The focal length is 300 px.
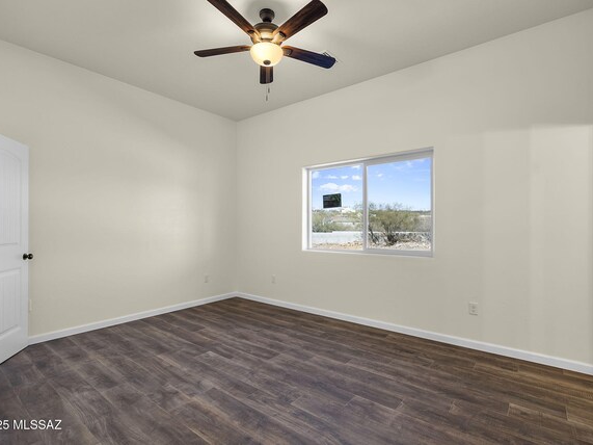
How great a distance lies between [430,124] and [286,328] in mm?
2800

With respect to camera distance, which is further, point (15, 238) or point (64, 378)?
point (15, 238)

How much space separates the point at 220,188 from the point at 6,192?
2609mm

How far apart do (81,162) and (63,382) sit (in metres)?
2.31

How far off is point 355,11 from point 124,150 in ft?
10.2

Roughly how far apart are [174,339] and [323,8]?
329 cm

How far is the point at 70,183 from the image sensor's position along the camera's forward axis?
3.42 metres

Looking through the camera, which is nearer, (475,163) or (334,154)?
(475,163)

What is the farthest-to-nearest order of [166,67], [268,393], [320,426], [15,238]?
1. [166,67]
2. [15,238]
3. [268,393]
4. [320,426]

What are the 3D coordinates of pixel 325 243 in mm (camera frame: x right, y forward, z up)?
(424, 4350, -307)

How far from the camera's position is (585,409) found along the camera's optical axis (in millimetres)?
1951

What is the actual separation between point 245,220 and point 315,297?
1.79 m

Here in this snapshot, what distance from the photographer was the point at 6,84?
3005 mm

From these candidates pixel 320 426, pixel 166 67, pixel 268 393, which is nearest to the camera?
pixel 320 426

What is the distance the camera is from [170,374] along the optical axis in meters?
2.48

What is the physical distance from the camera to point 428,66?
10.6 ft

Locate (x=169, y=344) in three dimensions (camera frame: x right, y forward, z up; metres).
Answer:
(-1.28, 3.12, -1.24)

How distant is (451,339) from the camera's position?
303 centimetres

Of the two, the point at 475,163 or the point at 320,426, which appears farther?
the point at 475,163

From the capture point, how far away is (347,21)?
262 cm

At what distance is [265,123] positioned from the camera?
15.8 feet

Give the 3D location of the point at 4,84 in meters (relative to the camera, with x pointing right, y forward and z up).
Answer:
(-2.81, 2.99, 1.33)

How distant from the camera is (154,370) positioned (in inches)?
101
